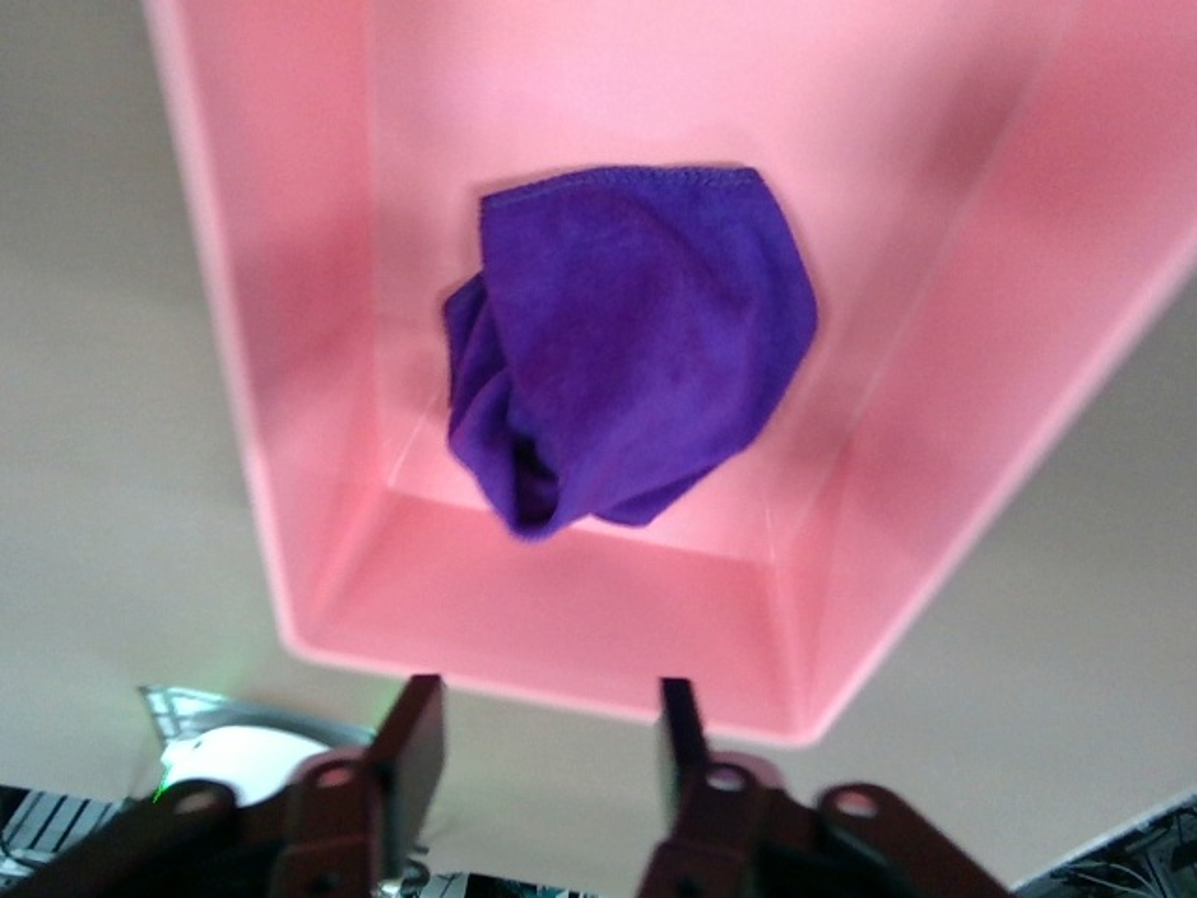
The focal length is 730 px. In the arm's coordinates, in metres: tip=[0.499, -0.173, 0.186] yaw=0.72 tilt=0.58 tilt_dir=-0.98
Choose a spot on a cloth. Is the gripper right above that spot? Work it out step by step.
Cloth: pixel (627, 393)
Going straight down, the gripper lands at: (601, 373)
Error right in the picture ≈ 0.010 m
Error up in the picture ≈ -0.007 m
Picture right, in the arm's axes = (cos(yaw), sin(yaw)) = (cos(0.72), sin(0.72)) = (0.752, 0.659)
Picture up, in the arm's axes = (-sin(yaw), cos(yaw)) = (-0.659, 0.752)
Move = error right * picture right + error up * picture up = 0.010 * (0.752, 0.659) + (-0.007) * (-0.659, 0.752) = (0.012, 0.001) m
Target = tip + move = (0.499, -0.173) + (0.012, 0.001) = (0.511, -0.172) m
Length of the move = sqrt(0.012^2 + 0.001^2) = 0.012 m
Lined up (within 0.02 m)? 0.012 < 0.02, so yes
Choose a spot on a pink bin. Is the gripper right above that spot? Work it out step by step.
Pink bin: pixel (562, 657)
Going straight down, the gripper lands at: (601, 373)
Error right in the picture ≈ -0.018 m
Error up in the picture ≈ -0.140 m
Picture right, in the arm's axes = (cos(yaw), sin(yaw)) = (cos(0.72), sin(0.72)) = (0.752, 0.659)
Picture up, in the arm's axes = (-sin(yaw), cos(yaw)) = (-0.659, 0.752)
Move = error right * picture right + error up * picture up = -0.018 * (0.752, 0.659) + (-0.140) * (-0.659, 0.752) = (0.079, -0.117) m
Target = tip + move = (0.499, -0.173) + (0.079, -0.117) = (0.578, -0.290) m
Length of the move = sqrt(0.079^2 + (-0.117)^2) = 0.141 m
Lined up (within 0.02 m)? 0.141 >= 0.02, so no
